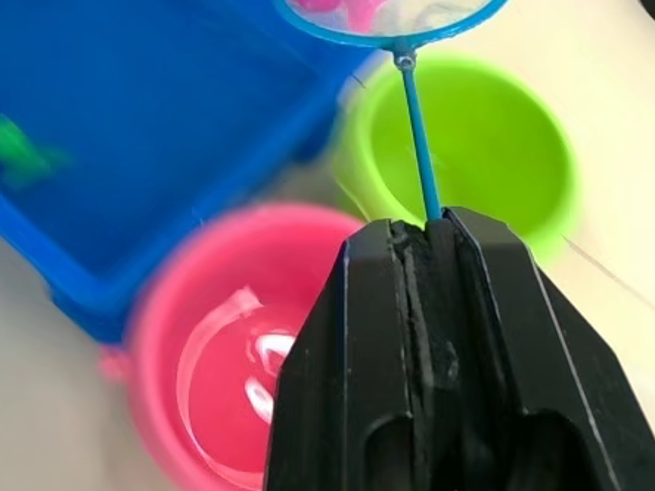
<question>Say the depth of the spot at pixel column 505, row 96. (in centimeters)</question>
<answer>30.7 cm</answer>
<question>What's the camera depth reading for the spot at pixel column 118, row 481, in centimeters?</question>
<answer>26.2 cm</answer>
<question>How far is the spot at pixel column 154, row 379 from where the picture was taken, in centimeters?</question>
<answer>23.5 cm</answer>
<question>Tell me how far into the scene the spot at pixel column 537, row 238 sits, measured from the camera. (in centimeters)</question>
<answer>27.0 cm</answer>
<question>The spot at pixel column 323, row 102 is how far from the camera, in centimeters?</question>
<answer>28.1 cm</answer>
<question>Not the pixel distance, the real one: how far is the spot at pixel column 118, row 481 from the spot at pixel column 505, row 96, in centimeters?</question>
<answer>26.2 cm</answer>
<question>Can you estimate how far the spot at pixel column 291, row 217 is from the spot at pixel column 323, row 102, in centimeters?</question>
<answer>6.5 cm</answer>
<question>Is the separation between the spot at pixel column 291, row 217 and the camera under 58 cm?</question>
<answer>yes</answer>
